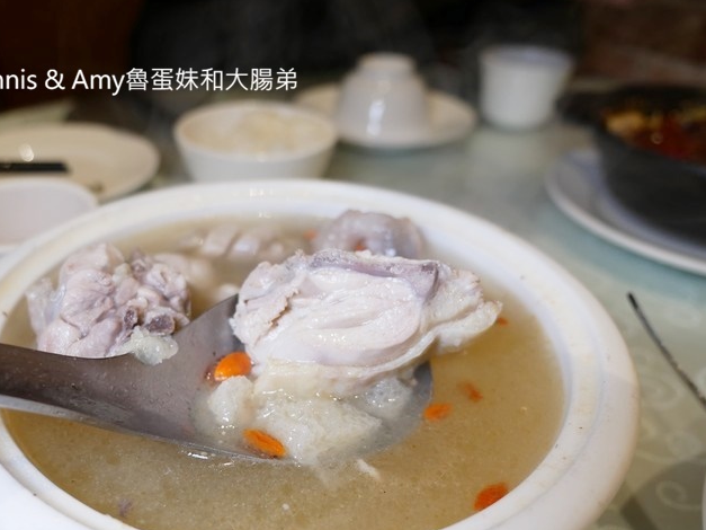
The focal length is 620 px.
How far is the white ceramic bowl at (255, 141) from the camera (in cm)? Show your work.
Edge pixels: (175, 143), (337, 137)
True size ~ 11.9 cm
Size in the image = sqrt((337 - 175)**2 + (143 - 137)**2) = 162 px
Distance from the camera = focal length * true size / size in the image = 620 * 11.9 / 162 = 45.5 cm
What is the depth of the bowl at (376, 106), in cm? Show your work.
Edge pixels: (334, 116), (430, 116)
True size ~ 8.9 cm
Size in the image = 430 - 334 = 96 px
Distance from the camera = focal length * true size / size in the image = 620 * 8.9 / 96 = 57.5 cm
